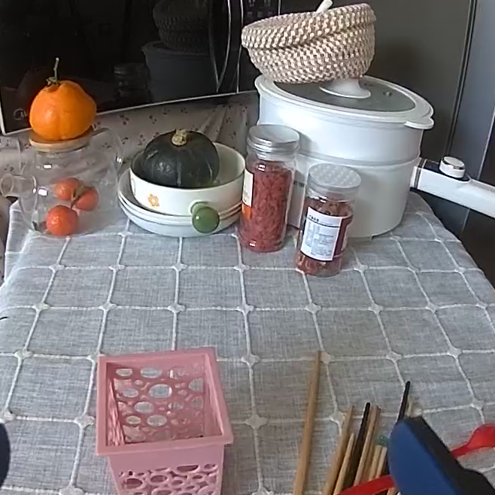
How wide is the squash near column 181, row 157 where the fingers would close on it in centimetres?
10.1 centimeters

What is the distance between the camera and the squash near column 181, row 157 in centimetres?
54.5 centimeters

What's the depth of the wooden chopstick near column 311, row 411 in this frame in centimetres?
37.1 centimeters

